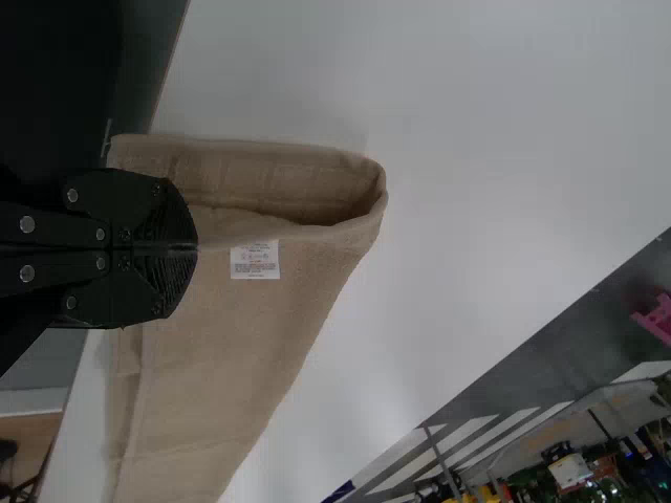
<question>Need the closer of the small white label at (255,259) and the spot at (664,331) to the camera.</question>
<answer>The small white label at (255,259).</answer>
<question>What's the depth of the spot at (323,468) in this frame?</question>
<answer>80.6 cm.</answer>
<question>The spot at (611,391) or the spot at (200,46), farther from camera?</question>
<answer>The spot at (611,391).</answer>
<question>Of the spot at (79,472) and the spot at (408,237), which sits deeper in the scene?</question>
<answer>The spot at (79,472).</answer>
